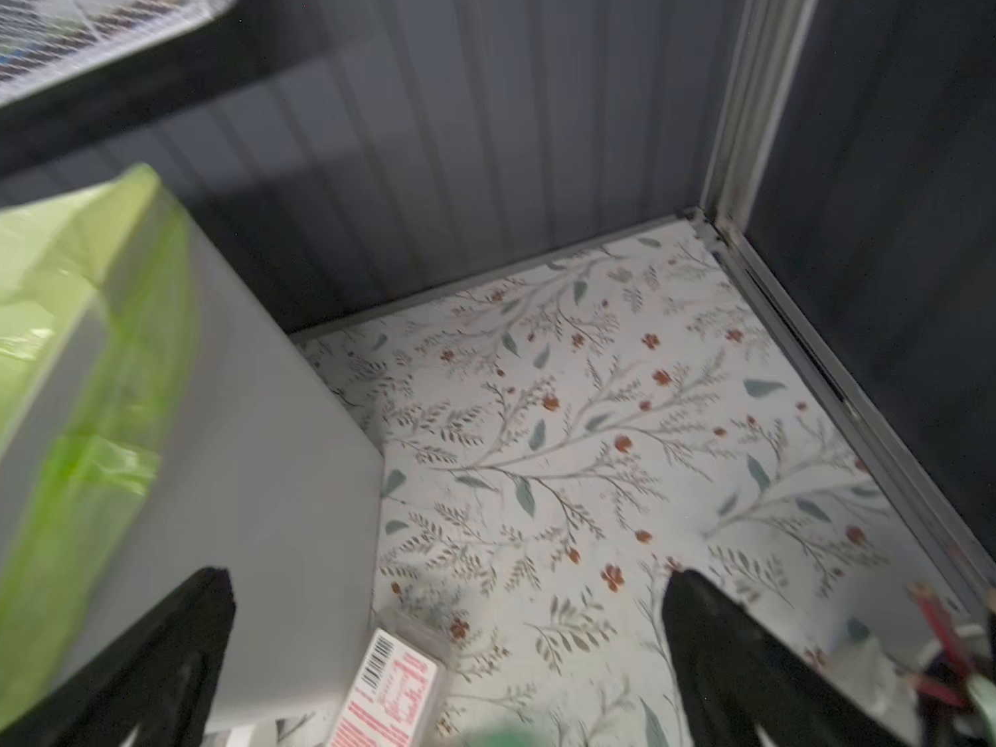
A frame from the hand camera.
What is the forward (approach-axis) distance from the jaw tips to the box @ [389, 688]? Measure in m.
0.113 m.
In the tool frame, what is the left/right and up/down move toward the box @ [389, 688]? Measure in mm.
38 mm to the left, 254 mm down.
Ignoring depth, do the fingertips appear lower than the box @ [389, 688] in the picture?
No.
